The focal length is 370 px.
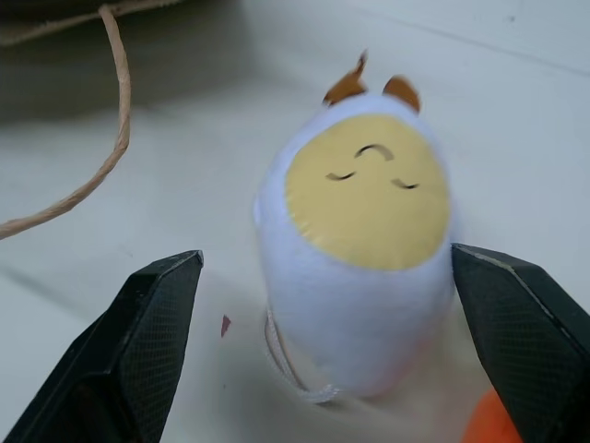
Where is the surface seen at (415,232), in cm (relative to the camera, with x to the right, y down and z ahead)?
(3.2, 0.3, 9.4)

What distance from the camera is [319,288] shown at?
3.44 inches

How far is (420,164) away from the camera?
105 millimetres

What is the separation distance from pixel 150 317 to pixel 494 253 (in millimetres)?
77

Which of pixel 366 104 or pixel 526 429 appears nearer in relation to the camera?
pixel 526 429

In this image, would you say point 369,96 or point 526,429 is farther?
point 369,96

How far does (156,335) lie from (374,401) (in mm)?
75

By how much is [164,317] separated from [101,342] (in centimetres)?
1.5

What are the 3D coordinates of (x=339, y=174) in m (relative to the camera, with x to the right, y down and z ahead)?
(0.014, -0.012, 0.101)

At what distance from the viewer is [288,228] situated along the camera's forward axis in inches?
3.72

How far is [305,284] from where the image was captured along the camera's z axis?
0.291ft

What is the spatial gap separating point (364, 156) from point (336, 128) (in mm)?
14

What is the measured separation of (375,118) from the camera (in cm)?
11.2

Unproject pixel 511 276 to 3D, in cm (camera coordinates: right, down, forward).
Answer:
(4.5, 1.2, 7.3)

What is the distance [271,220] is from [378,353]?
0.04 metres

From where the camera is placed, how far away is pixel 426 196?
0.330ft

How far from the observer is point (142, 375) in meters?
0.07

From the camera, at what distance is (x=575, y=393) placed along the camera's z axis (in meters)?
0.06

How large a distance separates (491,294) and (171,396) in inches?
2.85

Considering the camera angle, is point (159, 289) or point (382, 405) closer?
point (159, 289)

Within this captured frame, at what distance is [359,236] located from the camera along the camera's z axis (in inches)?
3.51
